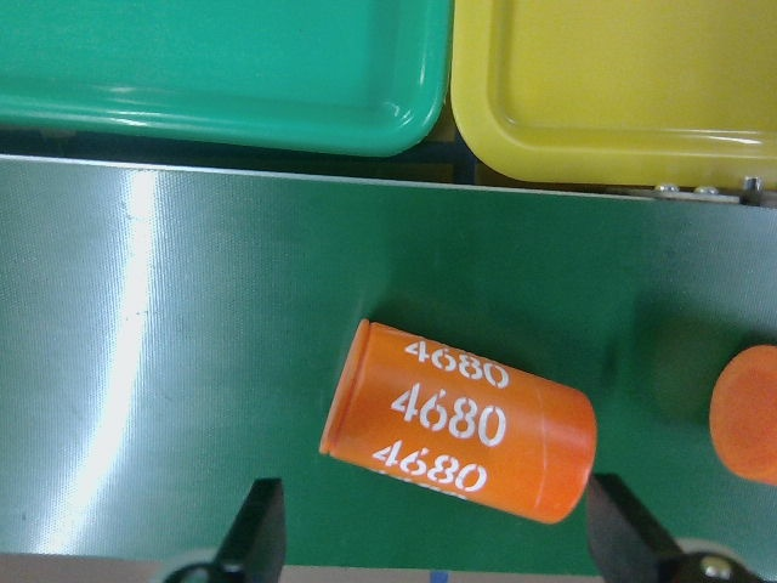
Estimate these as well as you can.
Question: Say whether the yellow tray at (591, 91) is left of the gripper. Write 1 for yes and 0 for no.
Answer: 0

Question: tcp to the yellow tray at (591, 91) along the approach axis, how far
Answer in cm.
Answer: Still 10.6 cm.

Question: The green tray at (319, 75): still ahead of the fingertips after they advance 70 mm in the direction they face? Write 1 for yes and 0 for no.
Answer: 1

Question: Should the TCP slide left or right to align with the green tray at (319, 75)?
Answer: From what I can see, left.

